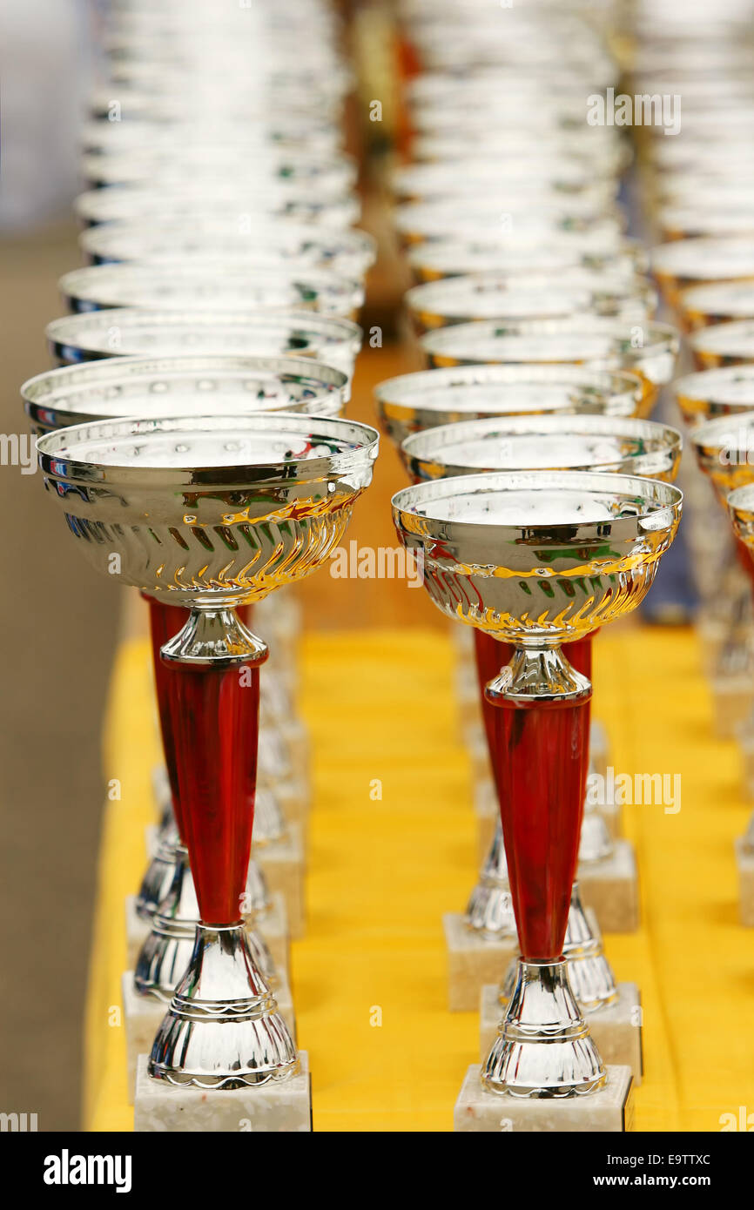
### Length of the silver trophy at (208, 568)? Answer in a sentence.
The actual length of the silver trophy at (208, 568) is close to 0.28 meters.

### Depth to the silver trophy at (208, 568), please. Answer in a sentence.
The silver trophy at (208, 568) has a depth from the camera of 1.30 meters.

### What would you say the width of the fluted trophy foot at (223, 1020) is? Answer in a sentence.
The span of the fluted trophy foot at (223, 1020) from edge to edge is 0.07 meters.

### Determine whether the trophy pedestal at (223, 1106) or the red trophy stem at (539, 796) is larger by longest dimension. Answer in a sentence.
The larger object between the trophy pedestal at (223, 1106) and the red trophy stem at (539, 796) turns out to be the red trophy stem.

